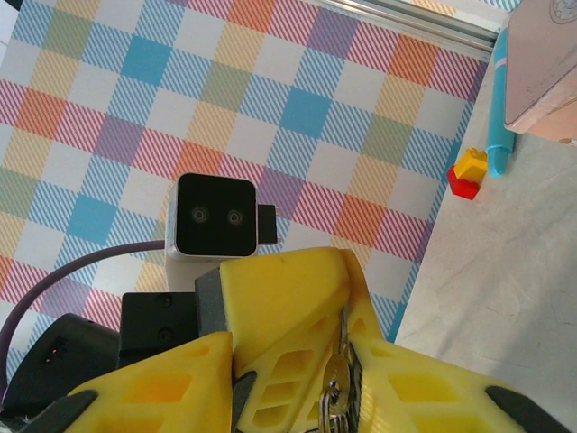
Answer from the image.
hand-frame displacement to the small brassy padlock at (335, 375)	right 1.2 centimetres; down 0.7 centimetres; back 0.2 centimetres
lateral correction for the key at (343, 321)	right
